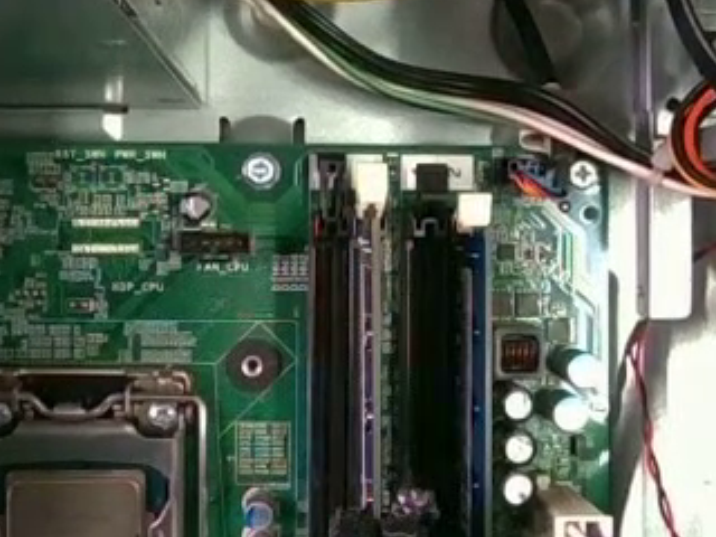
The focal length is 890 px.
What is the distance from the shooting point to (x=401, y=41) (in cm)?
20.8

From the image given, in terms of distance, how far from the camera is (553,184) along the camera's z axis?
20.0 centimetres

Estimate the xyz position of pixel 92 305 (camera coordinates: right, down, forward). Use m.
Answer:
(-0.059, 0.008, 0.196)

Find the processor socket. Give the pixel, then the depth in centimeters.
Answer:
(74, 535), 19.3 centimeters

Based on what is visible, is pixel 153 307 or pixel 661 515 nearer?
pixel 153 307

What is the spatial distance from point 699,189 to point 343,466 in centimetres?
9.7

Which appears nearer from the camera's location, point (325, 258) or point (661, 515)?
point (325, 258)

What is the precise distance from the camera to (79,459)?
19.3 centimetres

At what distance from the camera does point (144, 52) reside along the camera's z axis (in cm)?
13.8

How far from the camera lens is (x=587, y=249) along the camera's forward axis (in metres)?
0.204

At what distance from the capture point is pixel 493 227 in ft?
0.662

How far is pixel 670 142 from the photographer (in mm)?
183

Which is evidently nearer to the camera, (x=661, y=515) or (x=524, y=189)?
(x=524, y=189)

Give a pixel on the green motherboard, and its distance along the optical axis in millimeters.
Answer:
[151,325], 197 millimeters

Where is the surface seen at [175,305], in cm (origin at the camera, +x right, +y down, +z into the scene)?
(-4.1, 0.8, 19.7)

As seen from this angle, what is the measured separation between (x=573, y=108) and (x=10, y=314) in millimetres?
133

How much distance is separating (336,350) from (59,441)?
63 millimetres

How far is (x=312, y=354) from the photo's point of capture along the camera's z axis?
19.8 cm

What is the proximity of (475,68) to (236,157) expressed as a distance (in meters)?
0.061
